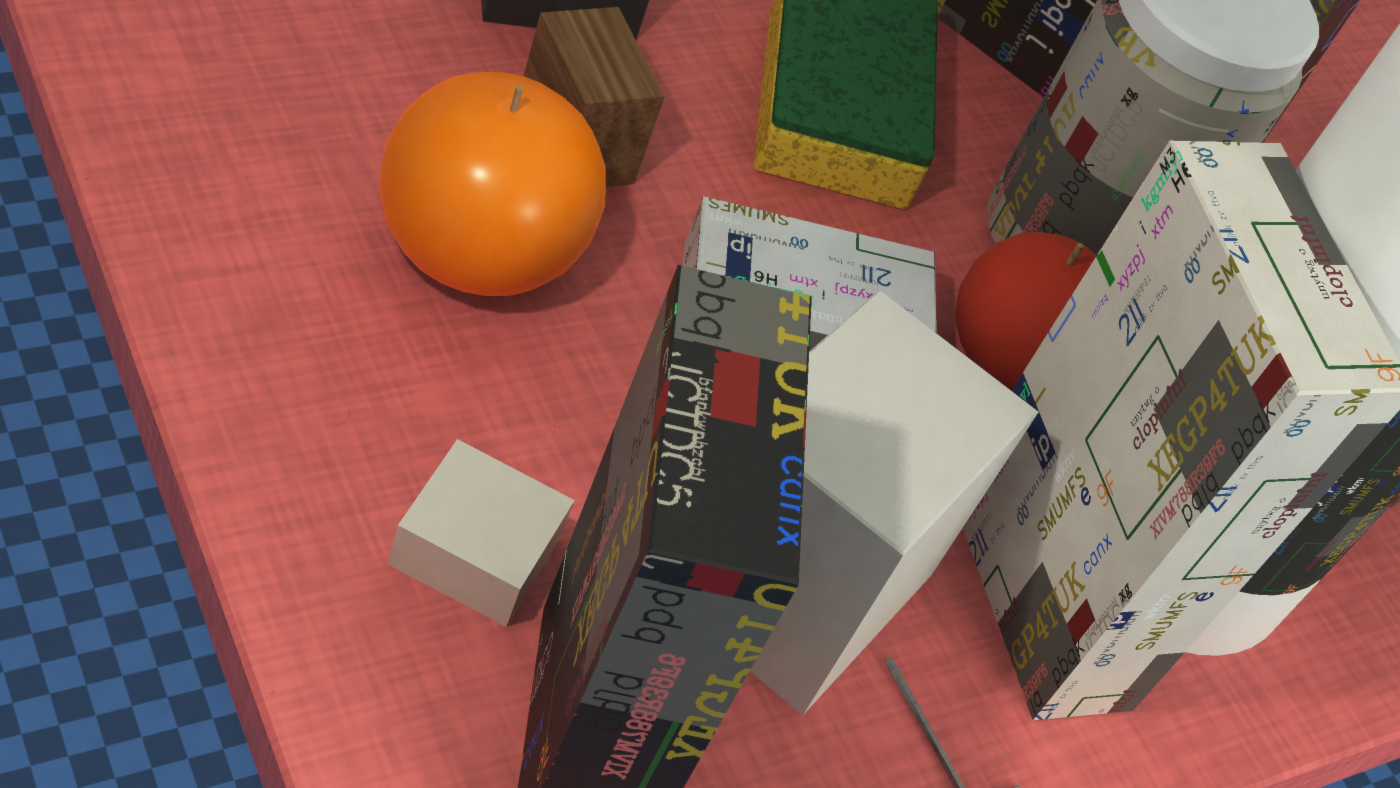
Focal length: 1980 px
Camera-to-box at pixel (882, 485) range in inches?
22.6 in

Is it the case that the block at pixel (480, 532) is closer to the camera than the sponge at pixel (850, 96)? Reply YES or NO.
YES

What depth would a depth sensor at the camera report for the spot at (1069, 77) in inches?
28.7 in

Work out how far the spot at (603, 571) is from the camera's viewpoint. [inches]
20.1 in

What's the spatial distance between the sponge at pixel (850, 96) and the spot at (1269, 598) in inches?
10.0 in

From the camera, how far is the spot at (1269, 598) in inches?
26.2 in

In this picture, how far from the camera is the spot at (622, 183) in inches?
29.7 in

